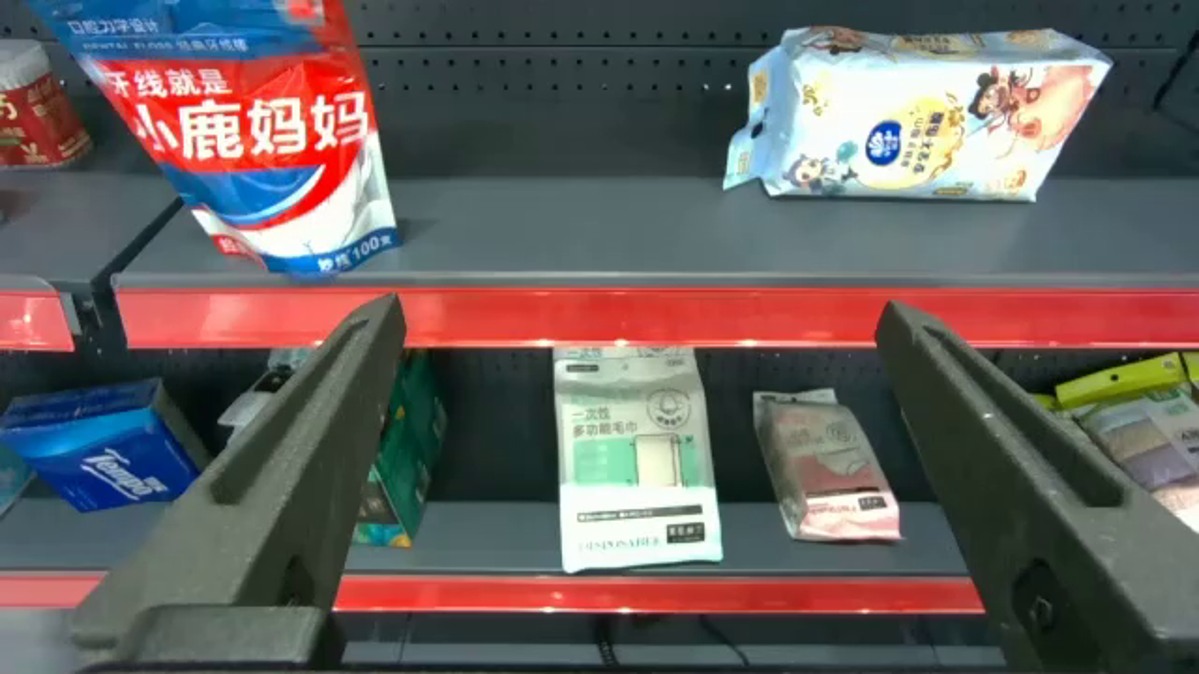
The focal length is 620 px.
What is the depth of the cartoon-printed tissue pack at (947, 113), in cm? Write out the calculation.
Actual span: about 21.7 cm
Opposite edges: (750, 112), (1082, 115)
Span in pixels = sqrt((1082 - 750)^2 + (115 - 112)^2) = 332 px
Distance = focal length * actual span / span in pixels = 620 * 21.7 / 332 = 40.5 cm
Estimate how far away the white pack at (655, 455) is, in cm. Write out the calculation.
Actual span: about 16.7 cm
Opposite edges: (561, 460), (709, 453)
Span in pixels = sqrt((709 - 561)^2 + (460 - 453)^2) = 148 px
Distance = focal length * actual span / span in pixels = 620 * 16.7 / 148 = 70.0 cm
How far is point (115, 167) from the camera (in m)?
0.515
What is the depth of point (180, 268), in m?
0.412
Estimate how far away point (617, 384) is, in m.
0.725
